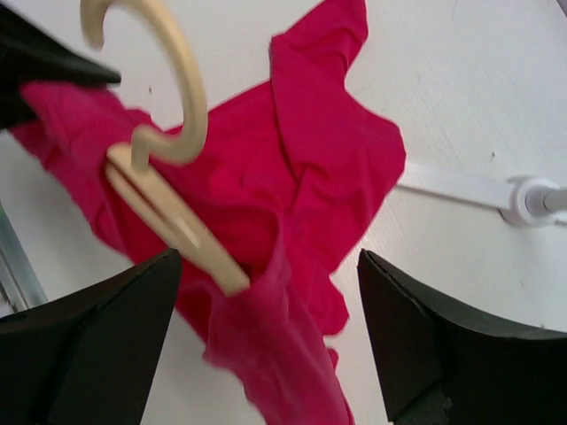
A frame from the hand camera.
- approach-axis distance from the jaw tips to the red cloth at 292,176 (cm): 19.2
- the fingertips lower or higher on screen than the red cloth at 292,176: lower
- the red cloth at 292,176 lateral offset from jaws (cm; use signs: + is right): +1.5
